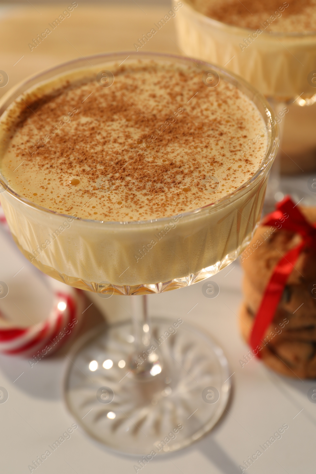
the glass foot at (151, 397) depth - 30.4 cm
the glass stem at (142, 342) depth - 30.8 cm
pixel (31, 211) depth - 23.2 cm
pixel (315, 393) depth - 29.2 cm
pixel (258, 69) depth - 31.2 cm
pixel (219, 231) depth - 23.7 cm
